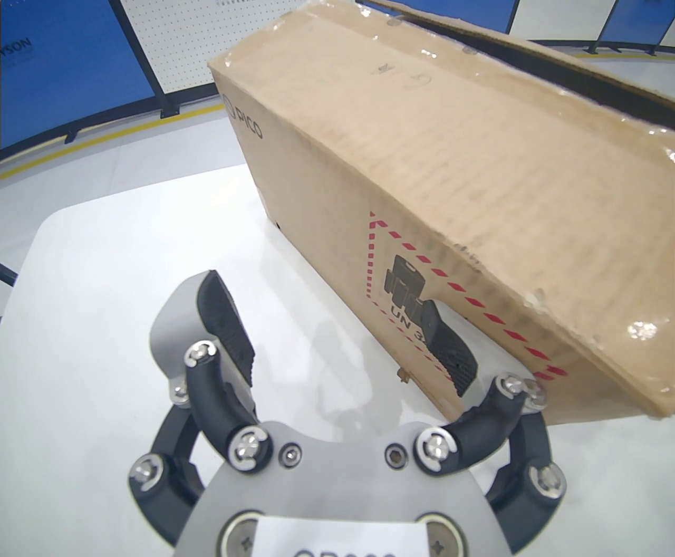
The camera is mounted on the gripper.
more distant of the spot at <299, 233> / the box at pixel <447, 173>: the spot at <299, 233>
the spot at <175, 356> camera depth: 84 millimeters
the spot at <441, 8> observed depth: 1830 millimeters
